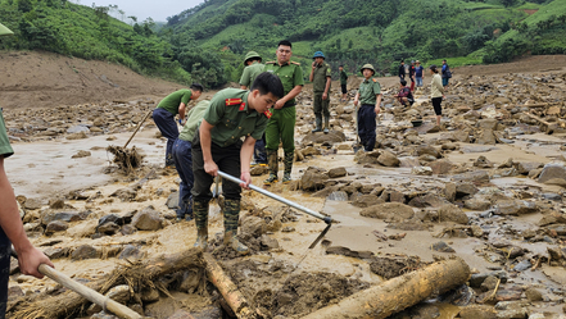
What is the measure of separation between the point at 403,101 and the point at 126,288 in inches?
641

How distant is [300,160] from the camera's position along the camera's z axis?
864 cm

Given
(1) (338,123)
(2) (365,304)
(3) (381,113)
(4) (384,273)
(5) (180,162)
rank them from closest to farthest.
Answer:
(2) (365,304) < (4) (384,273) < (5) (180,162) < (1) (338,123) < (3) (381,113)

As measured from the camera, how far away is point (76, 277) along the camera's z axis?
12.1 feet

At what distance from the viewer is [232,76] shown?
1718 inches

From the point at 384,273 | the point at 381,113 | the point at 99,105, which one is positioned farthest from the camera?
the point at 99,105

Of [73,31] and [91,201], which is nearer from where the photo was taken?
[91,201]

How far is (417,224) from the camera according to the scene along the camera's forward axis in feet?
15.3

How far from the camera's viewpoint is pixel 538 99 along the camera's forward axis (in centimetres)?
1509

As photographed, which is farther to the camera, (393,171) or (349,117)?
(349,117)

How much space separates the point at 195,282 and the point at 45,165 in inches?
263

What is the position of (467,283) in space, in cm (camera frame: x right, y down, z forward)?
(141, 95, 337)

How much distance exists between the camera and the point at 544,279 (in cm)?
337

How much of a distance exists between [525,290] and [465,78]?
26.8 meters

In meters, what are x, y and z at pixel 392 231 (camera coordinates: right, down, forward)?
(1.14, 0.75, 4.62)

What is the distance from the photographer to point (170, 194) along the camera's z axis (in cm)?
653

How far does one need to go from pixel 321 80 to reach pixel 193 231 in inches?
239

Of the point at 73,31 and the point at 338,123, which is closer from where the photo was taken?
the point at 338,123

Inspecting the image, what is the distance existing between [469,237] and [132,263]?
3.16 m

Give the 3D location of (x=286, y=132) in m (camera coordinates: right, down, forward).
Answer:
(0.05, -0.41, 6.71)

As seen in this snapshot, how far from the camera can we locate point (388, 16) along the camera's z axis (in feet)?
228

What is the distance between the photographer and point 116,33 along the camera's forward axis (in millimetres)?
39863

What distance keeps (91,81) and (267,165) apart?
77.4 ft
